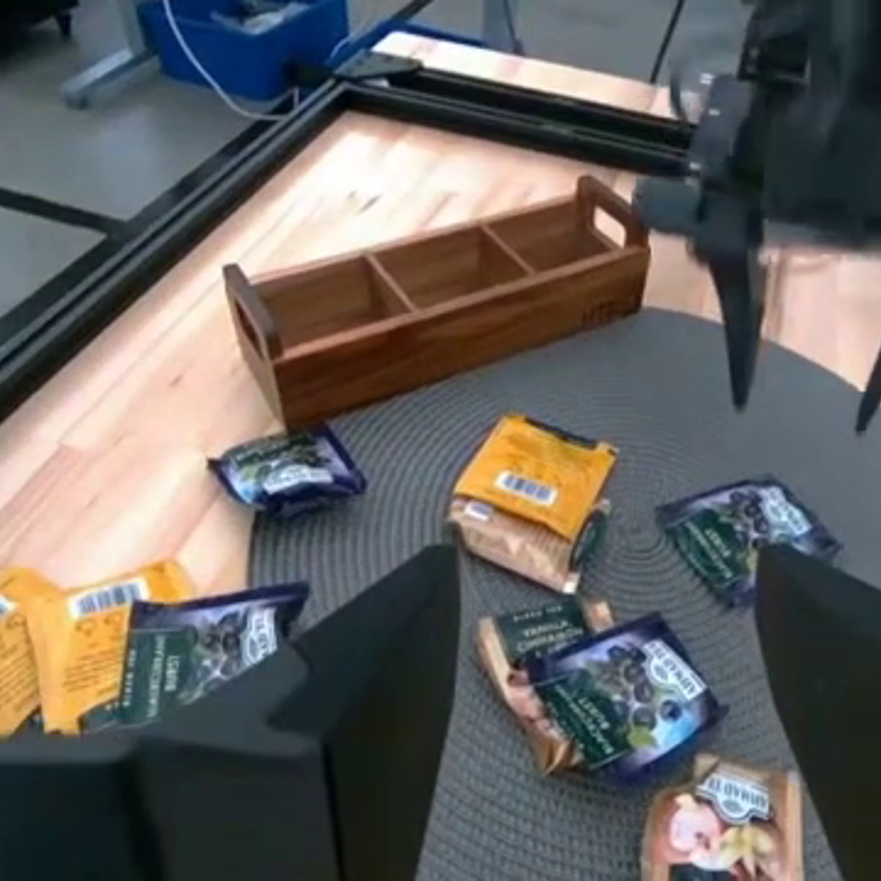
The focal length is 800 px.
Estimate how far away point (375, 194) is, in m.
0.604
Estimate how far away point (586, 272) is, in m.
0.477
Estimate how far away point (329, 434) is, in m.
0.423
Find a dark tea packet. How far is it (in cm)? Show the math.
Location: (285, 473)
Endpoints: (231, 492), (347, 453)
Apparent size = sqrt((347 - 231)^2 + (492 - 453)^2) = 122 px
Physical size ≈ 5.9 cm
Depth = focal length * physical size / apparent size = 800 * 5.9 / 122 = 38.7 cm
